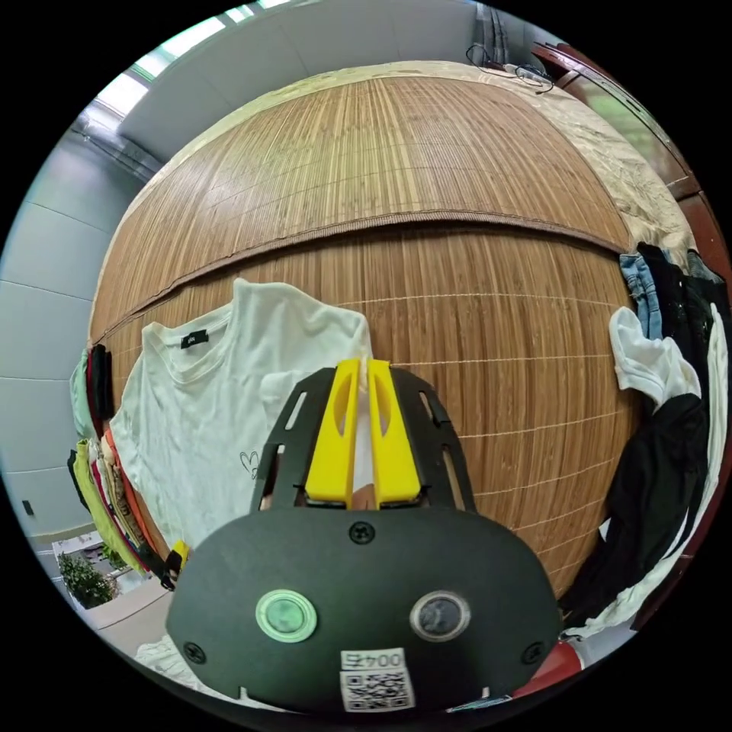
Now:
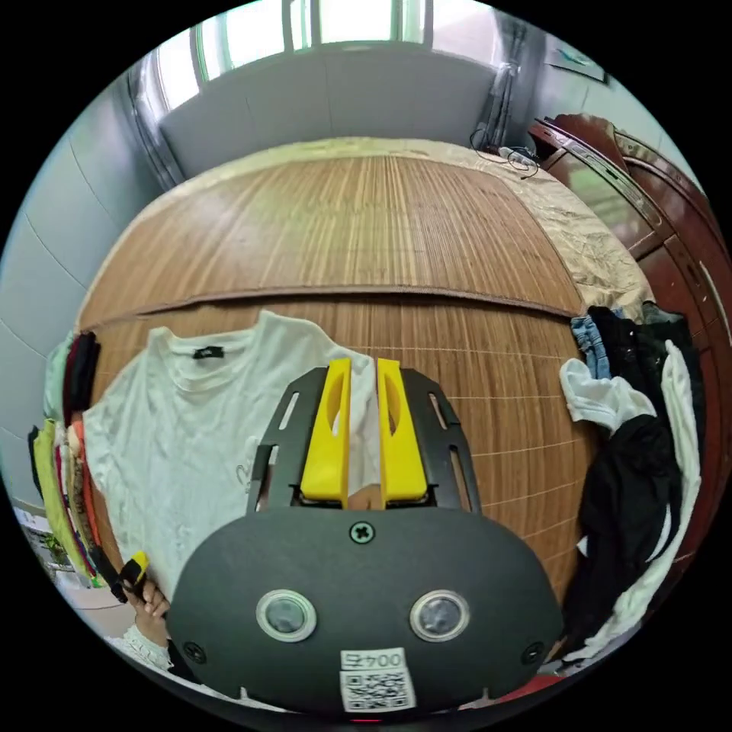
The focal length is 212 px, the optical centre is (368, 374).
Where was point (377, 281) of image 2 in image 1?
[367, 213]
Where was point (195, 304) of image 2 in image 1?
[177, 288]
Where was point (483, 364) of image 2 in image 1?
[517, 311]
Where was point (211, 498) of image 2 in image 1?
[225, 484]
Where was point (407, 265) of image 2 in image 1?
[406, 187]
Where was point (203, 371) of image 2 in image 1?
[193, 359]
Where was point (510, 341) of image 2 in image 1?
[551, 280]
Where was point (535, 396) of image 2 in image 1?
[580, 356]
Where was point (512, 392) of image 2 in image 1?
[553, 349]
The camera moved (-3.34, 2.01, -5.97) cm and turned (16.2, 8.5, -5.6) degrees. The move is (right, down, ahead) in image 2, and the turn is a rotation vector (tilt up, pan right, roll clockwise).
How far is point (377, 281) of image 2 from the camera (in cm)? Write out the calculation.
Same point in image 1: (367, 213)
Lens distortion: too large to triangulate
Estimated depth: about 30.1 cm
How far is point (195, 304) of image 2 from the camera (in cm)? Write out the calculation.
Same point in image 1: (177, 288)
Lens distortion: too large to triangulate
Estimated depth: about 31.3 cm
